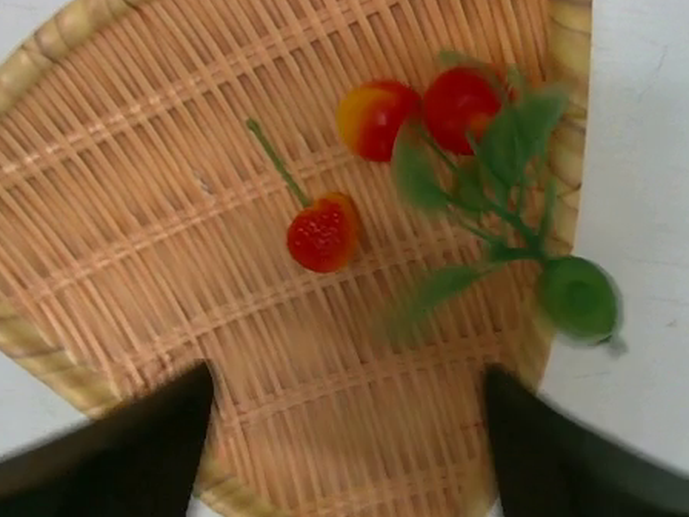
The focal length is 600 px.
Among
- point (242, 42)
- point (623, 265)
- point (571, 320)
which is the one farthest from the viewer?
point (623, 265)

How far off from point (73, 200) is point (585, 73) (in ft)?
0.546

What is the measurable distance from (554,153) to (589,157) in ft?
0.127

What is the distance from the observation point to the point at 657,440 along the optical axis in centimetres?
23.4

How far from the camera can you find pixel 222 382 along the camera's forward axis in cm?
23.3

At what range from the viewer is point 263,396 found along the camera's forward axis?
232 mm

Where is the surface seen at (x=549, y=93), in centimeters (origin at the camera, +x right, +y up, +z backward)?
(5.5, 4.4, -16.1)

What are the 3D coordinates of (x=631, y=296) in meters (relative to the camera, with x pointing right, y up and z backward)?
(0.104, -0.014, -0.213)

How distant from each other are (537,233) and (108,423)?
129 mm

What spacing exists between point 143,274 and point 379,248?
0.086m

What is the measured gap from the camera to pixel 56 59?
18.7 cm

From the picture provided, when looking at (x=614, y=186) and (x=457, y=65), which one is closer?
(x=457, y=65)

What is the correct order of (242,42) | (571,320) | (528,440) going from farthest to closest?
(242,42)
(571,320)
(528,440)

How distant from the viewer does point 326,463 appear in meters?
0.223

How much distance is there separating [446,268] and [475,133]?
0.052 meters

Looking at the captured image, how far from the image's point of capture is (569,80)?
15.7cm

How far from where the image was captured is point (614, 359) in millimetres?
223

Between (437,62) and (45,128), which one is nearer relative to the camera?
(437,62)

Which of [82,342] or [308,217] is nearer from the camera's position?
[308,217]

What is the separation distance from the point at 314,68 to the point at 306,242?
0.053m

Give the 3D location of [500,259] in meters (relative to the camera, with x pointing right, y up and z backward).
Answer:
(0.050, 0.000, -0.191)

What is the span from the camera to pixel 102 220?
0.215 metres

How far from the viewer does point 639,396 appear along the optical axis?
0.745 ft
